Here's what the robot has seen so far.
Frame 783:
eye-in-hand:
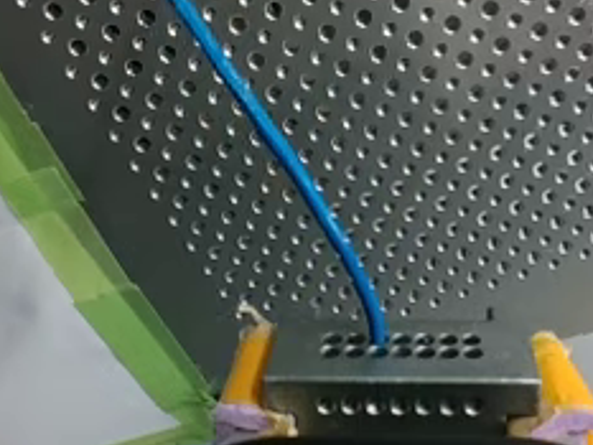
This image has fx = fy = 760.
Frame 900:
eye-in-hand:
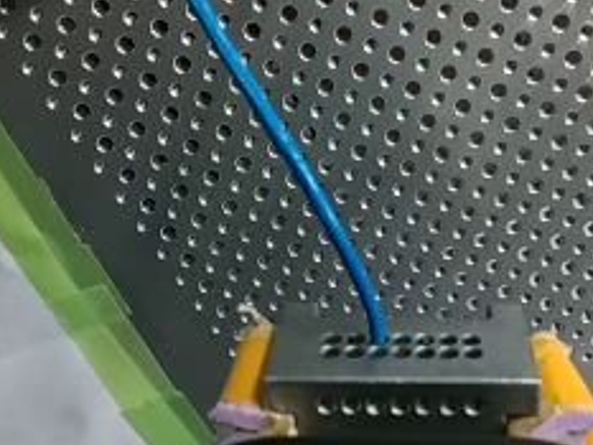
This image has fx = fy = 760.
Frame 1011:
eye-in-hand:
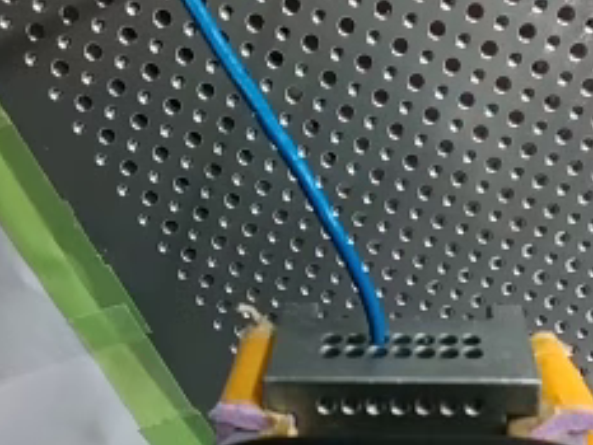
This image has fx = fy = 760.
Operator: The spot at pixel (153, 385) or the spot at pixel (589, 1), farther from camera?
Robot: spot at pixel (153, 385)
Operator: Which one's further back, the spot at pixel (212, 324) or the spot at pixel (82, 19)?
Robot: spot at pixel (212, 324)
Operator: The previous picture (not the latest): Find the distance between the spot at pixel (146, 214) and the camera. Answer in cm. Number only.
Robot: 44.2
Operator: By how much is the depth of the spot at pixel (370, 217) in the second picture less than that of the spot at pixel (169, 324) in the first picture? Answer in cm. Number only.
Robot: 8.2
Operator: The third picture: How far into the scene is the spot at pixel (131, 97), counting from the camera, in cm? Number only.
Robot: 41.0
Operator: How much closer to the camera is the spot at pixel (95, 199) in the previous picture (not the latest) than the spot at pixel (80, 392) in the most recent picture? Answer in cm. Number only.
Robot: 7.4
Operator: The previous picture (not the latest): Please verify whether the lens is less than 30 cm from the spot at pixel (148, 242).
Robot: No.
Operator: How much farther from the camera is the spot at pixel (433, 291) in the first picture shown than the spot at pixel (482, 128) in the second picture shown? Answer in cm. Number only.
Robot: 8.4
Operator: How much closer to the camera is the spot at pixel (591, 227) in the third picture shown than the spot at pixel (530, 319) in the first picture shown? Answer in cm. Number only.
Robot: 6.8
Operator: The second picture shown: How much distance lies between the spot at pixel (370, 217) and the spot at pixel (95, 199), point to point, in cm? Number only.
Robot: 15.2
